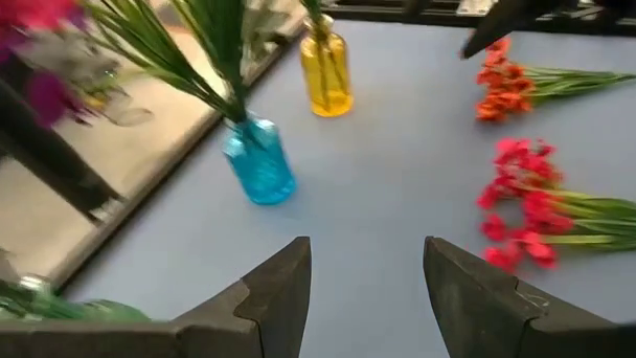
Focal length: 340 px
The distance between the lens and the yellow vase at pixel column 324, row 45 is 429 millimetres.
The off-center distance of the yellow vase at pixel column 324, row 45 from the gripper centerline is 28 millimetres to the left.
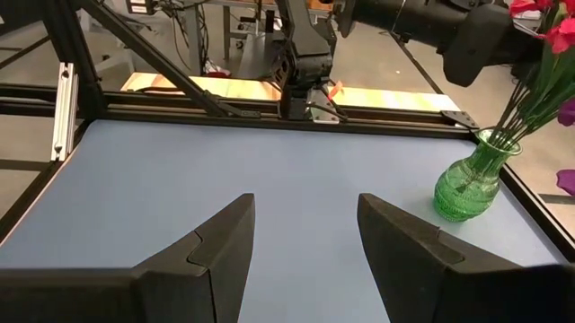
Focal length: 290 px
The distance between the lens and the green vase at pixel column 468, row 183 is 385 millimetres.
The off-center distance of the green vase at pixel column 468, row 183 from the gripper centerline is 232 millimetres to the right.
